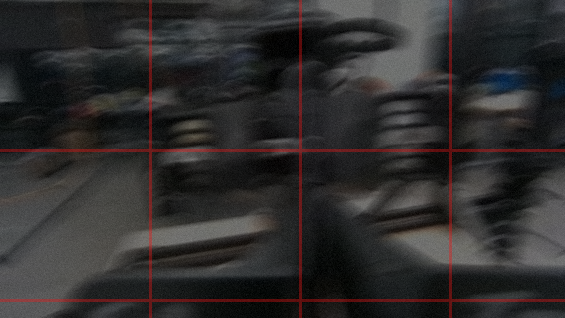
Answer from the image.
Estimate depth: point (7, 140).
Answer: It's about 3890 mm away.
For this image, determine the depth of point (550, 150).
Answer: The depth is 723 mm.
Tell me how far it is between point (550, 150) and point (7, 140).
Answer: Just about 5507 mm.
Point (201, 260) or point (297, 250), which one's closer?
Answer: Point (297, 250) is nearer the lens.
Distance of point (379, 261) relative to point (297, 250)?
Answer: Roughly 18 mm in a straight line.
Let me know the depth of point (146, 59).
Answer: 3940 mm.
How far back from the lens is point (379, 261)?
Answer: Maybe 60 mm.
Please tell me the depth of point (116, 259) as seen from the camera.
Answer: About 1986 mm from the camera.
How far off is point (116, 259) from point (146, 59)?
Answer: They're about 2965 mm apart.
